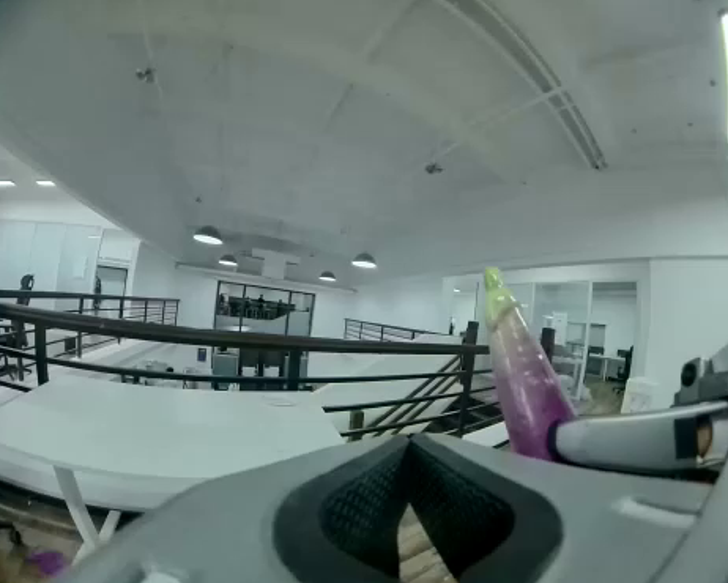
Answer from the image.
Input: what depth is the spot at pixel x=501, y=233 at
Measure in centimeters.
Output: 383.9 centimeters
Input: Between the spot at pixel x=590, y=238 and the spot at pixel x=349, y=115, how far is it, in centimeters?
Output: 380.9 centimeters
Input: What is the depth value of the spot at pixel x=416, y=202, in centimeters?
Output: 490.8 centimeters
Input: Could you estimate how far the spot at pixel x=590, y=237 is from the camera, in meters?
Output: 2.451 meters
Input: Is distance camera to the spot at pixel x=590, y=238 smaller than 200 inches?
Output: yes
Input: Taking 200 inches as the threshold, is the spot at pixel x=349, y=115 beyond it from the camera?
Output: no
